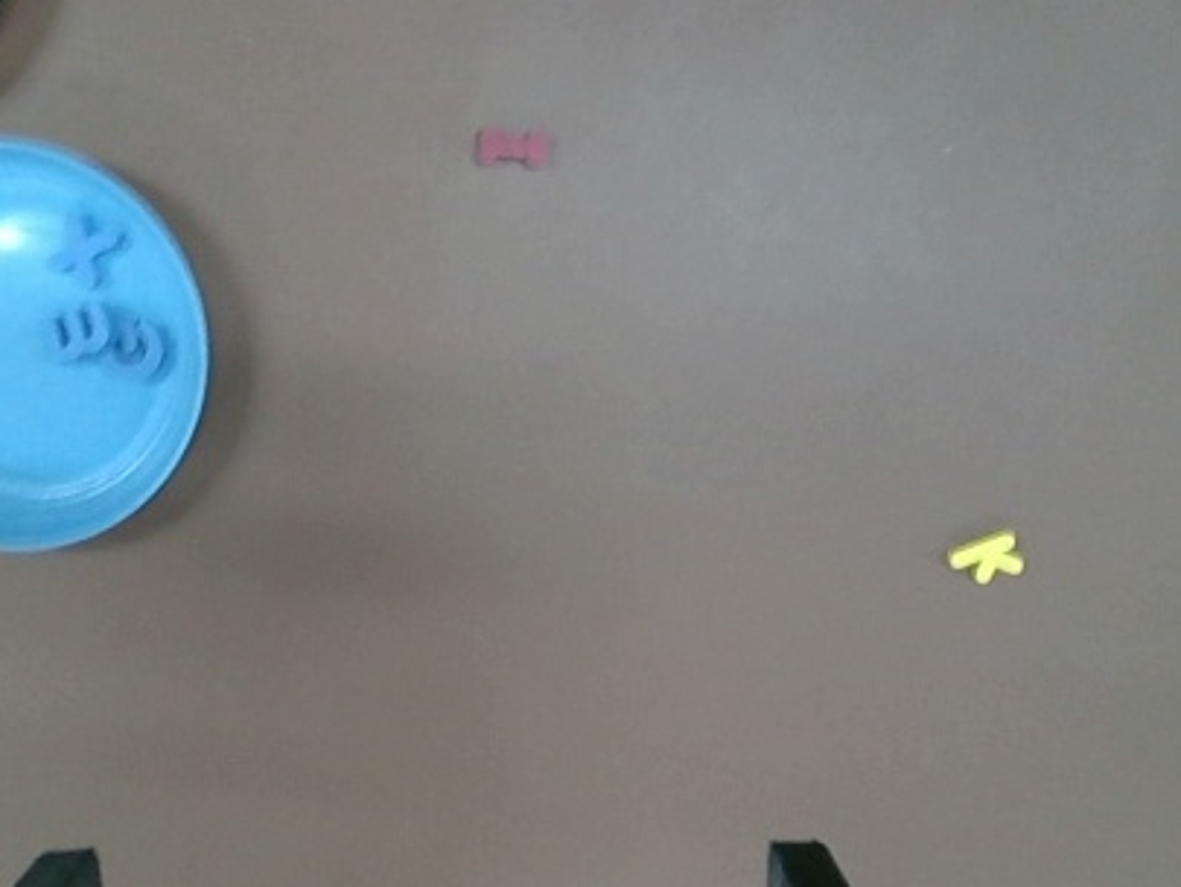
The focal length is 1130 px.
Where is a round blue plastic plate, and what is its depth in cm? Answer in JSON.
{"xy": [4, 331], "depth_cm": 56.0}
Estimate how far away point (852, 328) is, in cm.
55.7
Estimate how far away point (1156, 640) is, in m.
0.581
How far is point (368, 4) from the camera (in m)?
0.537
